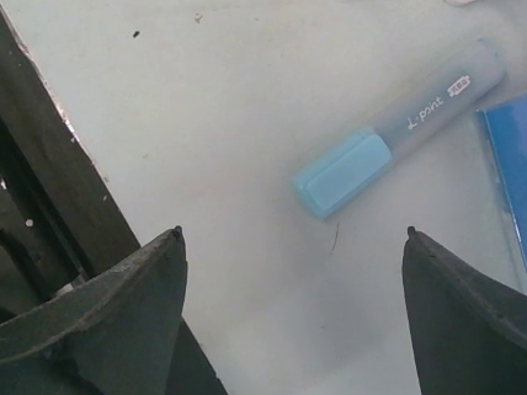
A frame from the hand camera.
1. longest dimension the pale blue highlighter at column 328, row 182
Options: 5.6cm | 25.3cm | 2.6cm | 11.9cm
11.9cm
